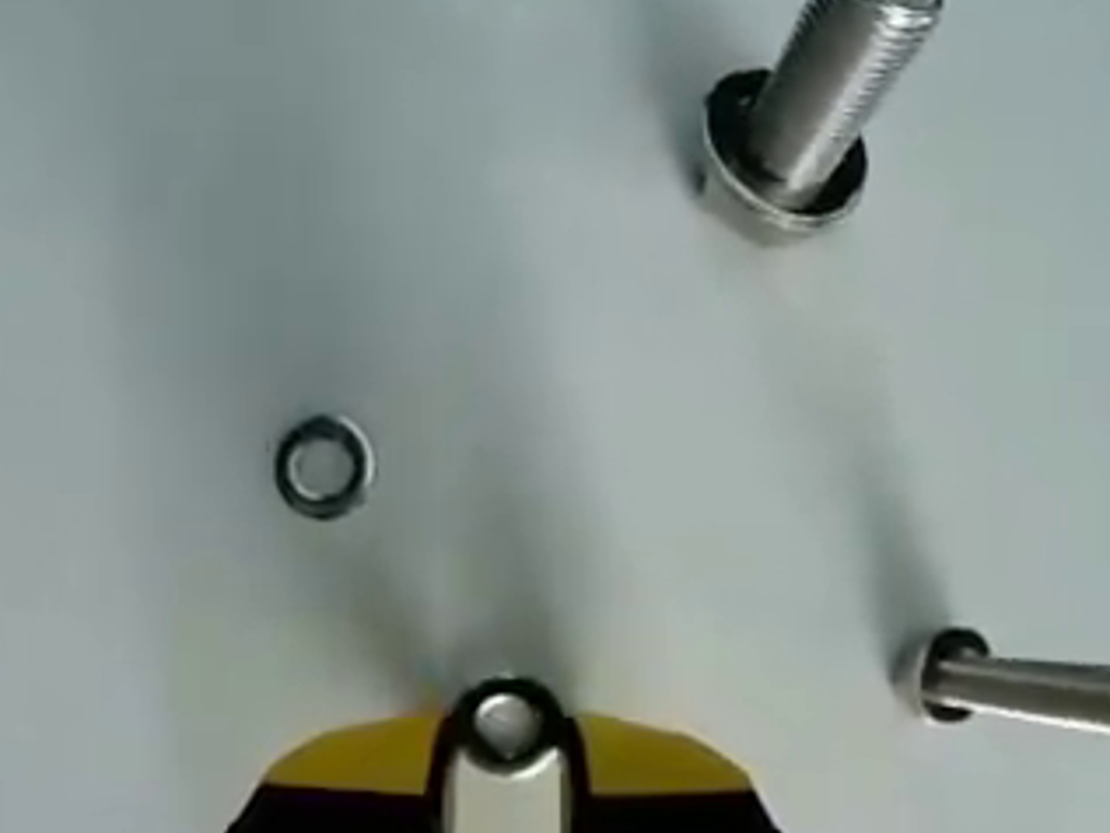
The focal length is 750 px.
How wide is the small metal washer at <323, 432> from the gripper's point of view? (Unit: mm) Reply in plain English.
Close to 18mm.
Estimate the distance between the camera and the small metal washer at <323, 432>. (Unit: mm) Reply in plain English.
It's about 134mm away.
